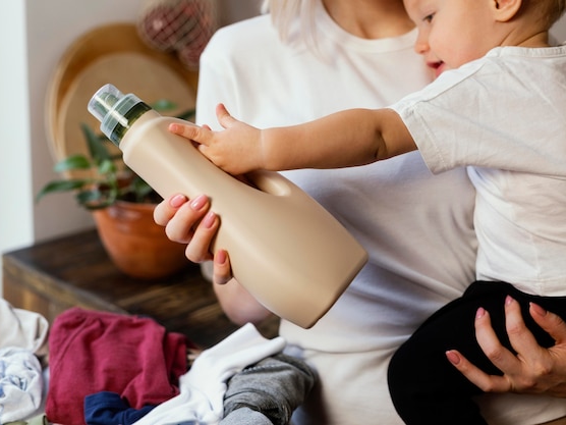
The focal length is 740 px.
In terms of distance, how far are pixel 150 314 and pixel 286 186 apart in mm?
749

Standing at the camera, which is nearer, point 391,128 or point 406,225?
point 391,128

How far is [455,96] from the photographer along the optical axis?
2.22 feet

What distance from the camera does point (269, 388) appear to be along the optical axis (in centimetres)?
75

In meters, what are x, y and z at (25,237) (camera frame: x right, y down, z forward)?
(-0.61, 0.06, 1.74)

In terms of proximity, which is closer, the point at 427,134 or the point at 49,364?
the point at 427,134

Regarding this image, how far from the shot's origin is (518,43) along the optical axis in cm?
75

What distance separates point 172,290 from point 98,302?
0.15 m

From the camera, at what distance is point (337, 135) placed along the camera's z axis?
663 millimetres

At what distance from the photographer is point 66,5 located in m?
1.66

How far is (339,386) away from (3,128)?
3.93 feet

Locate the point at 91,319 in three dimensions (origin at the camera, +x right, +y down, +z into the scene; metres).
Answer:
(-0.23, 0.13, 0.88)

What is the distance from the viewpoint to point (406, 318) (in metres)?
0.87

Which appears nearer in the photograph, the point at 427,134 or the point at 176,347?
the point at 427,134

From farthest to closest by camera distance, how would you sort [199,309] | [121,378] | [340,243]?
1. [199,309]
2. [121,378]
3. [340,243]

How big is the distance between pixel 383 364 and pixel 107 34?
1173 mm

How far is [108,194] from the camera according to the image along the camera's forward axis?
145cm

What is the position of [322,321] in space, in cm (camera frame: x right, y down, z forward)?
(5, 13, 86)

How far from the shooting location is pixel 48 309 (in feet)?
4.71

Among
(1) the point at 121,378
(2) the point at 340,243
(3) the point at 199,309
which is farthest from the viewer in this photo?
(3) the point at 199,309

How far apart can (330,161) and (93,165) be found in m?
0.96

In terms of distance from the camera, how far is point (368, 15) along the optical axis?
0.91 metres

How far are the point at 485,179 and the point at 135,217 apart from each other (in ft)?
2.61
